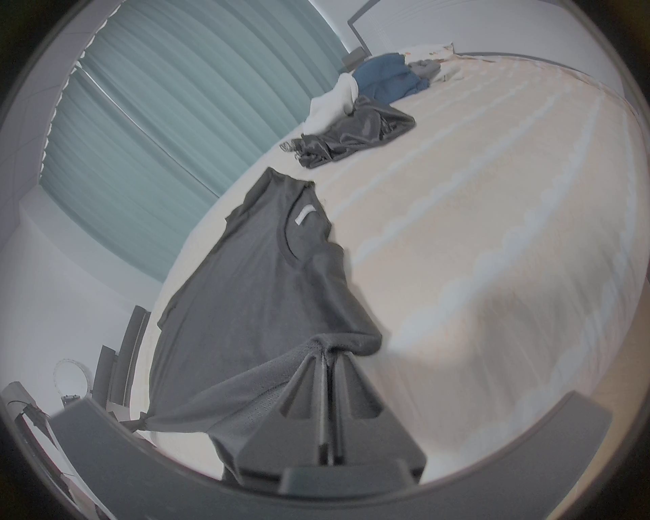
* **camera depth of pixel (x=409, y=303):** 4.1 in
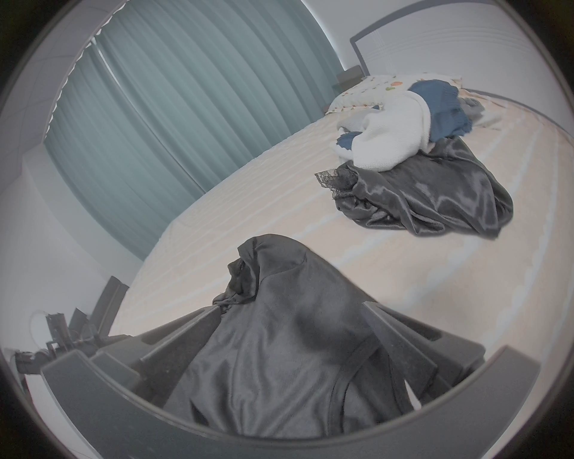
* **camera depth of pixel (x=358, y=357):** 3.8 in
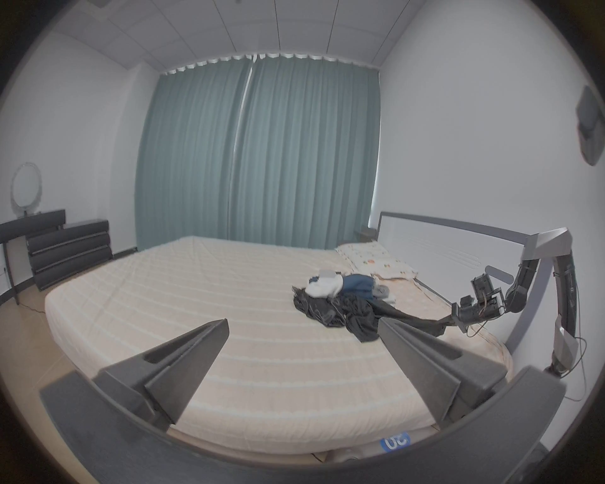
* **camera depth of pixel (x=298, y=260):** 48.5 in
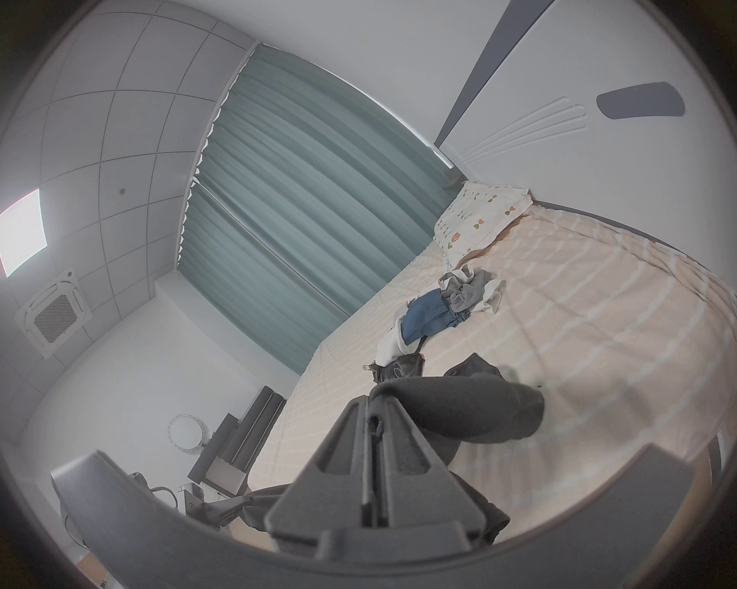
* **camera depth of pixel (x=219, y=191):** 69.4 in
